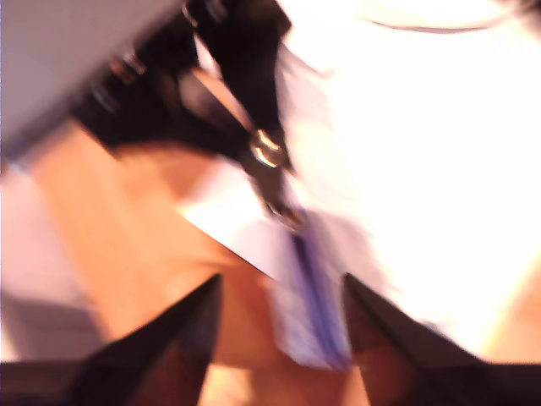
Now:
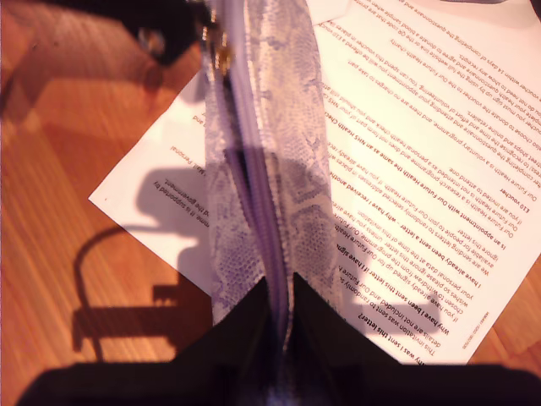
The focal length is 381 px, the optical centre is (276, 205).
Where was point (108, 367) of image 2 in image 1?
on the gripper
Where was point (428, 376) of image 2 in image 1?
on the gripper
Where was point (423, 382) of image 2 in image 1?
on the gripper
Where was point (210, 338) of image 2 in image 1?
on the gripper
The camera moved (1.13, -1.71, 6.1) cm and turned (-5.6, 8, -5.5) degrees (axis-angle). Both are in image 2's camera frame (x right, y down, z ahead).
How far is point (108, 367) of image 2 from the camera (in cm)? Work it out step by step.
Match in image 1: it moves with the camera, so can't triangulate
Depth: about 5.6 cm
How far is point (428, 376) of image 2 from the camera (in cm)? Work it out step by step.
Match in image 1: it moves with the camera, so can't triangulate
Depth: about 5.5 cm
